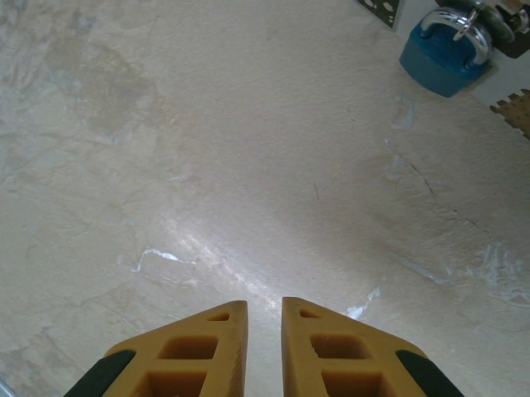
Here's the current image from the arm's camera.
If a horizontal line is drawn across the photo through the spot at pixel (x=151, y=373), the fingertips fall above it.
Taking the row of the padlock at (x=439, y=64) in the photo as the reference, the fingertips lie below it.
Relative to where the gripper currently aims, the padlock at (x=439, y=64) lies 54 mm right and 64 mm up.
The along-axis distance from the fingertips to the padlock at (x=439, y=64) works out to 41 mm.
